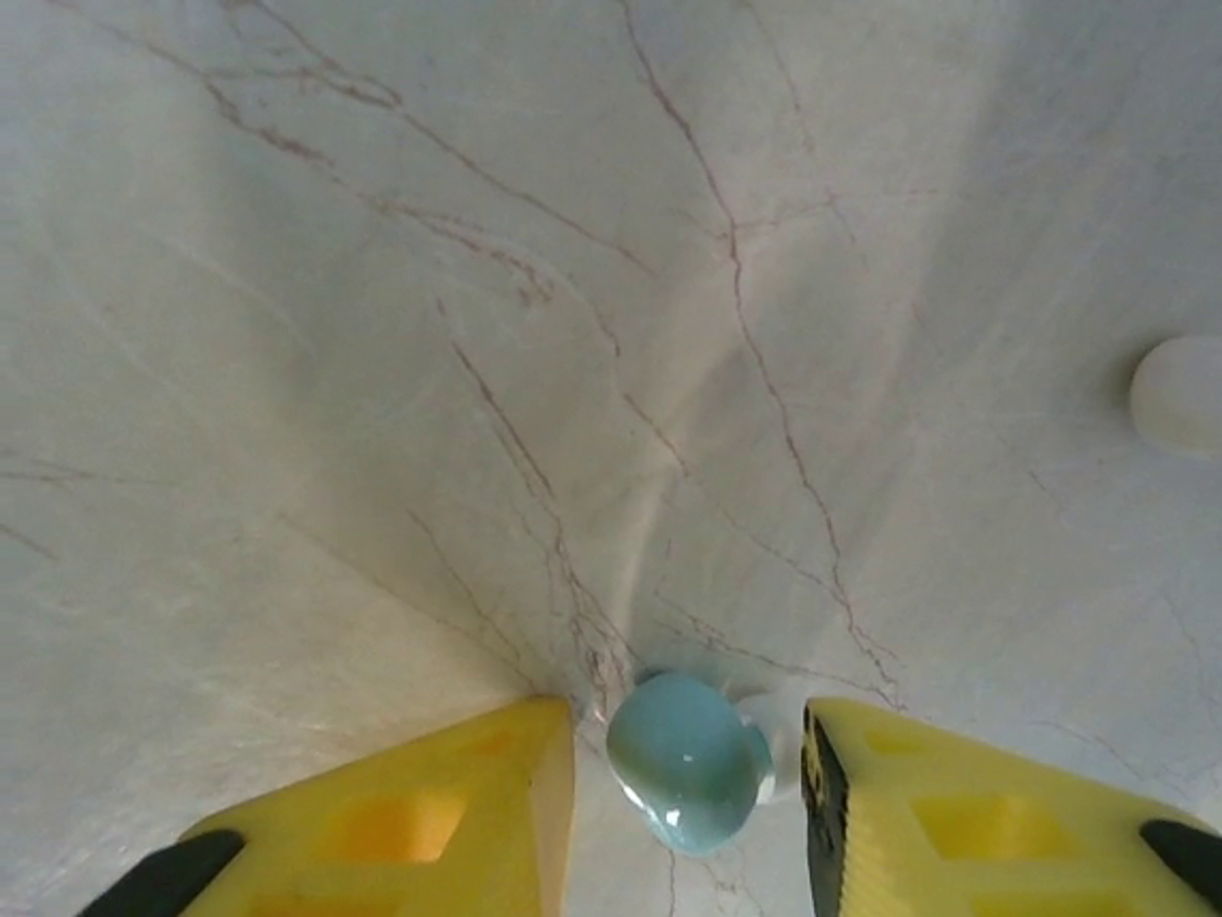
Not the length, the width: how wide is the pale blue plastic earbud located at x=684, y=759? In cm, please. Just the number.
1.8

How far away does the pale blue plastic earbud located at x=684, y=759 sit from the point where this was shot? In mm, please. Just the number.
85

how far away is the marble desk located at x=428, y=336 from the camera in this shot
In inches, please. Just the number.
2.5

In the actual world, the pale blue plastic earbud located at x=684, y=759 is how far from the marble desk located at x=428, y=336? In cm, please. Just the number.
5.0

